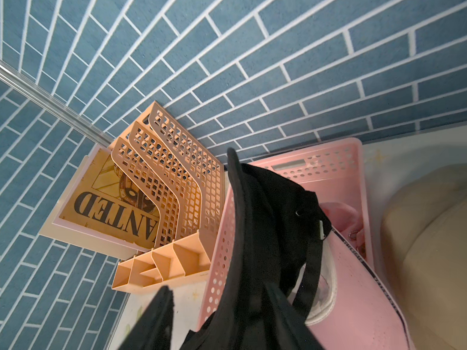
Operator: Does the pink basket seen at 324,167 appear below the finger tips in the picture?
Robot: No.
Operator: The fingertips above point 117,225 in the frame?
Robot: No.
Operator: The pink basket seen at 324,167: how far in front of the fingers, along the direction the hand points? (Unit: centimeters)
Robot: 30.2 cm.
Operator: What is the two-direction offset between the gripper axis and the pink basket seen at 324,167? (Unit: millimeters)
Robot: Right 217 mm and down 74 mm.
